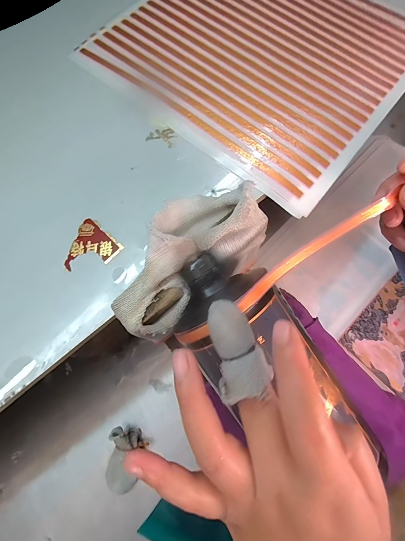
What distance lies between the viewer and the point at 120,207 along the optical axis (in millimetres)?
238

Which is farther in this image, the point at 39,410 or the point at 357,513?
the point at 39,410

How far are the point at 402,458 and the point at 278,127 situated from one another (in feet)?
1.020

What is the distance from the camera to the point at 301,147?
240 millimetres

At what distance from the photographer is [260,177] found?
0.769ft

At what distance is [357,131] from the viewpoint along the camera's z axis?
9.53 inches

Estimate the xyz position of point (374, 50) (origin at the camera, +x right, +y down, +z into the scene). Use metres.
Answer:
(0.175, -0.223, 0.269)

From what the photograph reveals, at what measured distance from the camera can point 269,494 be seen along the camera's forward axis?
0.145 m

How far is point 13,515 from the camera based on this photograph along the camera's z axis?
11.44 inches

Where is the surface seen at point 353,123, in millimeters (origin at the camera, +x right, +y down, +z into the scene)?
(138, -133, 245)

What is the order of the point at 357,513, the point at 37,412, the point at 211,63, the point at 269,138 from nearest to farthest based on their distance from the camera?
the point at 357,513
the point at 269,138
the point at 211,63
the point at 37,412

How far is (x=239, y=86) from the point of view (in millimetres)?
262

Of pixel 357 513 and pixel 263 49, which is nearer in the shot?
pixel 357 513

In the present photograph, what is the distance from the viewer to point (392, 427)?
0.242 m

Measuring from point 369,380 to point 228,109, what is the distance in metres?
0.286

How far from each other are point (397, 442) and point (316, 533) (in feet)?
0.516

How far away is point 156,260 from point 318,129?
0.613 ft

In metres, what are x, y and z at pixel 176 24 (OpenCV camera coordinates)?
(-0.025, -0.250, 0.286)

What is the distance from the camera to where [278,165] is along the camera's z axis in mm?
237

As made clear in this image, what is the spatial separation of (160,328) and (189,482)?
86mm

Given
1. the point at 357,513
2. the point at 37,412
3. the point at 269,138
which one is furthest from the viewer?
the point at 37,412

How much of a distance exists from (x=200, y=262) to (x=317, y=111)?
182 mm

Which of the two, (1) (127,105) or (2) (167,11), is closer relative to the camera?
(1) (127,105)
